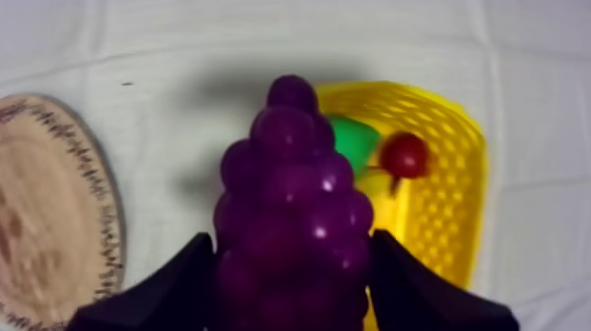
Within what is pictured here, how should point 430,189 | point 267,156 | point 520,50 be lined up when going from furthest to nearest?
point 520,50
point 430,189
point 267,156

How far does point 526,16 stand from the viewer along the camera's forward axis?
0.354 m

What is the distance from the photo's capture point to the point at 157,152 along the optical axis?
33.7cm

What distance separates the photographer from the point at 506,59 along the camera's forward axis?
1.160ft

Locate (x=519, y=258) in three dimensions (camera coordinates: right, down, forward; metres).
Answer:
(0.277, 0.116, 0.361)

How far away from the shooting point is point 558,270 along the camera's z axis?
0.366 m

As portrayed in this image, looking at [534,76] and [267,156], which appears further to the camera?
[534,76]

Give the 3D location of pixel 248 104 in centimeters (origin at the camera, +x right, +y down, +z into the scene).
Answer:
(-4.7, -6.0, 34.1)

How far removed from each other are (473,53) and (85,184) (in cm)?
45.2

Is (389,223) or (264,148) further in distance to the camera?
(389,223)

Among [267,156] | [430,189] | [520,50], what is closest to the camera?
[267,156]

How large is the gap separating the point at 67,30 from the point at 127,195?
0.213 m

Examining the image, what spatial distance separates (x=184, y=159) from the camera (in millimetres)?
339

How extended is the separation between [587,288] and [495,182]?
0.274m

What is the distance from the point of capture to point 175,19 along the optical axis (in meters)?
0.335

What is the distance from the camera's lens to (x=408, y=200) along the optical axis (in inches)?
13.68

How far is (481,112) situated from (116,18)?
0.424 meters

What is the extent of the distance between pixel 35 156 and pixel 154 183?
0.160 metres

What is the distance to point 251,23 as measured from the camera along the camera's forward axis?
339 millimetres

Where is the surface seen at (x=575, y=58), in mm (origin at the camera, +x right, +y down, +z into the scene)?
(391, -151, 360)

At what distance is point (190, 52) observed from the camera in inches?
13.26

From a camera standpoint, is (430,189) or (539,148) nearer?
(430,189)

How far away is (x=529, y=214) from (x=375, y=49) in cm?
27.4
